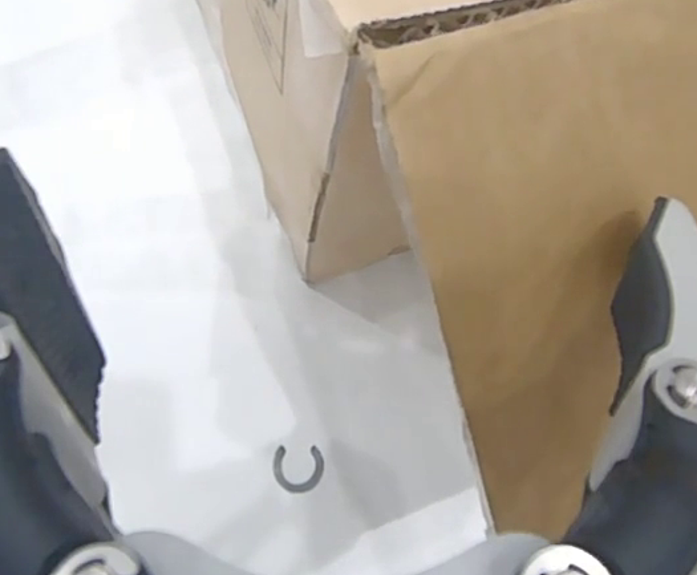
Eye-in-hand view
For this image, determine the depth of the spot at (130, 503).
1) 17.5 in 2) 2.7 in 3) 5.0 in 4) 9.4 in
4)
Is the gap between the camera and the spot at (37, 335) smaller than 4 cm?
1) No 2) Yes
1)
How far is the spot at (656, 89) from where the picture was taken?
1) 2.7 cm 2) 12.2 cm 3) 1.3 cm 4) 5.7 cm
2)
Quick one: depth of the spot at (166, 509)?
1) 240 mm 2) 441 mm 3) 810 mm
1)
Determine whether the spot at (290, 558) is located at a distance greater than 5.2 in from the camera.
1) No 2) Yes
2)
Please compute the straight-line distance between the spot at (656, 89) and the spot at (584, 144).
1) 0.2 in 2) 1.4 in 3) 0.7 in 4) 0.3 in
3)
